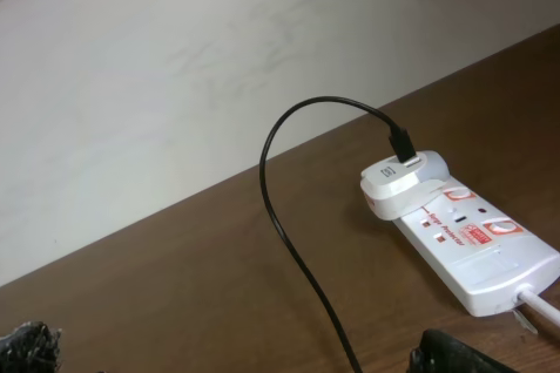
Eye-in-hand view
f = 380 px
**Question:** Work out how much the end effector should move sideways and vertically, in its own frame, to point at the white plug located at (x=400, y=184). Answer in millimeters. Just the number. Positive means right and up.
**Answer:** [136, -46]

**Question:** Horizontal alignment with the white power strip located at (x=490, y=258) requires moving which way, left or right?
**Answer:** right

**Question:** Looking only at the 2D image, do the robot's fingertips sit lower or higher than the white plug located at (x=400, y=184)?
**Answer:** Lower.

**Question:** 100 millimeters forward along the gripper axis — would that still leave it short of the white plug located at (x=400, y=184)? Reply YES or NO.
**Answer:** YES.

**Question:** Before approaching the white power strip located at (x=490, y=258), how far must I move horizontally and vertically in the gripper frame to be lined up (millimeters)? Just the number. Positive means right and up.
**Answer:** [172, -70]

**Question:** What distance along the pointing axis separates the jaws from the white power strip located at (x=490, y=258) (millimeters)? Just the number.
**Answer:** 150

